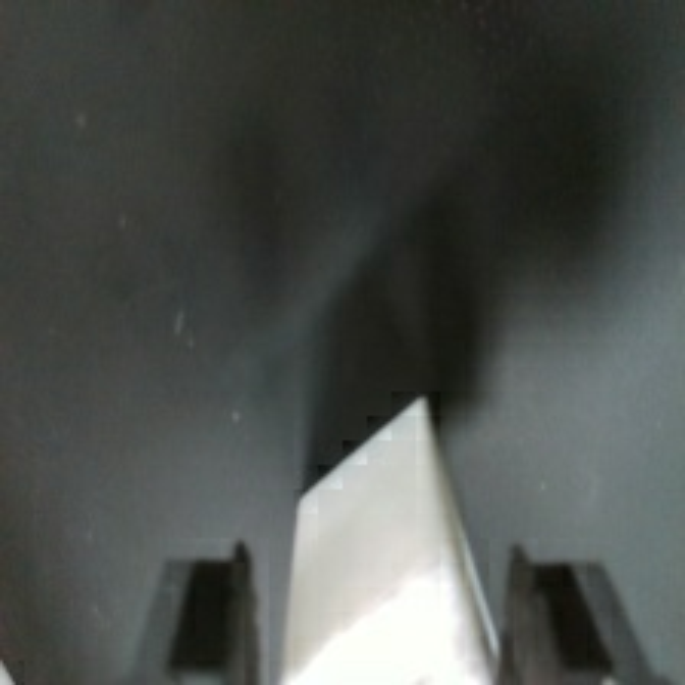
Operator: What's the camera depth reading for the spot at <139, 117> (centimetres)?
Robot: 8.9
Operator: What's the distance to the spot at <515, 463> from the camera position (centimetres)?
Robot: 10.4
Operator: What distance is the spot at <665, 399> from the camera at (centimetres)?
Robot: 10.1
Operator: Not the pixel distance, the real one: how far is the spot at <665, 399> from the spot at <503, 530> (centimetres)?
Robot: 3.7
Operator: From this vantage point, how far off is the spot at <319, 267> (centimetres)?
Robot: 9.5
